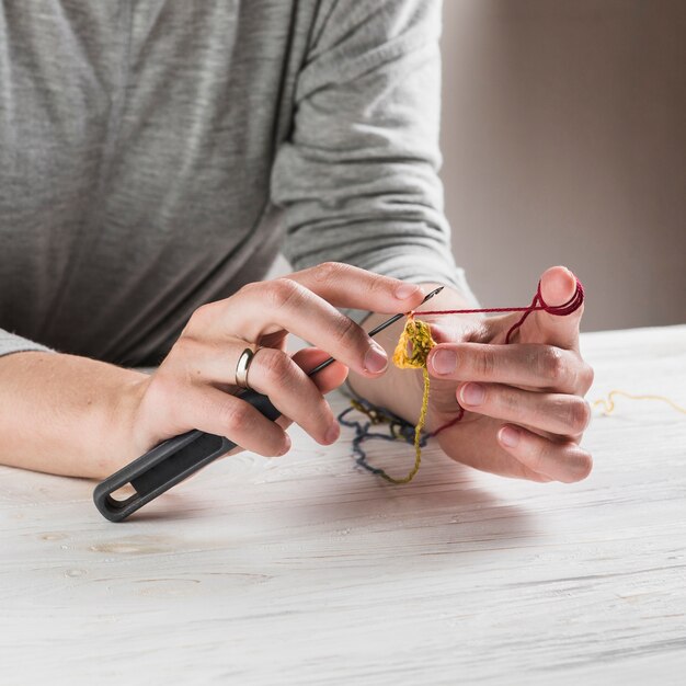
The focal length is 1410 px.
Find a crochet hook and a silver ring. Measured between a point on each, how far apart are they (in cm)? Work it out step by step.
Crochet hook: pixel (185, 454), depth ≈ 69.9 cm
Silver ring: pixel (243, 367), depth ≈ 67.9 cm
Gap across the image ≈ 5.3 cm
Depth gap = 69.9 − 67.9 = 2.0 cm
Distance = √(gap across the image² + depth gap²) = √(5.3² + 2.0²) = 5.7 cm
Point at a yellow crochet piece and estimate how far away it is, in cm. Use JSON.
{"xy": [413, 361], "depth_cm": 68.9}
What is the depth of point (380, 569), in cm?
62.6
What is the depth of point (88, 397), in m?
0.748
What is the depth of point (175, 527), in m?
0.672
